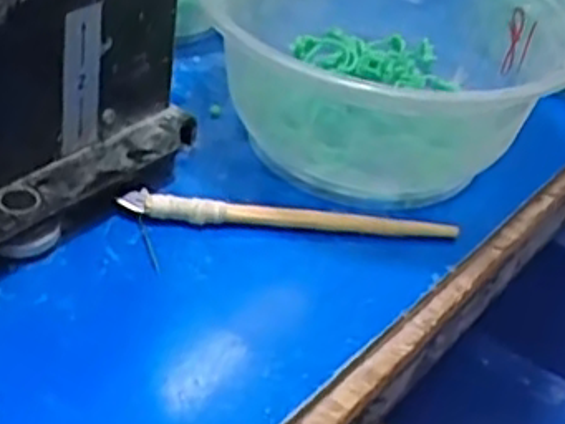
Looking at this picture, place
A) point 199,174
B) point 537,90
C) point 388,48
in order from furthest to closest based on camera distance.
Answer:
1. point 388,48
2. point 199,174
3. point 537,90

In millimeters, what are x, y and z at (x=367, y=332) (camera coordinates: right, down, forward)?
(25, 36, 281)

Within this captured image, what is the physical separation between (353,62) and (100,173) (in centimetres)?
11.9

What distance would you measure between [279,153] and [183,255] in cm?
5.5

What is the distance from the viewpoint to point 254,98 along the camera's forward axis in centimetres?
31.3

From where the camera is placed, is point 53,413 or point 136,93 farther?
point 136,93

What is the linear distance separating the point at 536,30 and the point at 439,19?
0.05 m

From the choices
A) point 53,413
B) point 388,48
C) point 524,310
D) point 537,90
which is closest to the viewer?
point 53,413

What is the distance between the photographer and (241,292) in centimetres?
28.7

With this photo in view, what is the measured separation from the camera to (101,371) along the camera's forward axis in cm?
25.6

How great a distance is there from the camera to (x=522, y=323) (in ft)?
1.50

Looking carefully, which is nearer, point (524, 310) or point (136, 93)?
point (136, 93)

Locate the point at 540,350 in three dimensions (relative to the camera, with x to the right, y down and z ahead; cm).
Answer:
(12.6, 6.7, 46.0)

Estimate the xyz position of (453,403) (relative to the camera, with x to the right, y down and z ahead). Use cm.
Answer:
(8.5, 9.6, 46.9)

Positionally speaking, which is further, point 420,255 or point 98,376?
point 420,255

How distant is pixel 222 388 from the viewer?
0.844 ft

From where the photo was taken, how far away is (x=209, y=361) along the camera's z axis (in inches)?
10.39

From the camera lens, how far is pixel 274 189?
0.33m

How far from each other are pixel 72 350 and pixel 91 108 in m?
0.08

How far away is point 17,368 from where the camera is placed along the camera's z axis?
0.822 ft

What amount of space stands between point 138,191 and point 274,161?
0.170ft

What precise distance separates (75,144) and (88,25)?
1.68 inches

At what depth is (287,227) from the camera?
0.31m
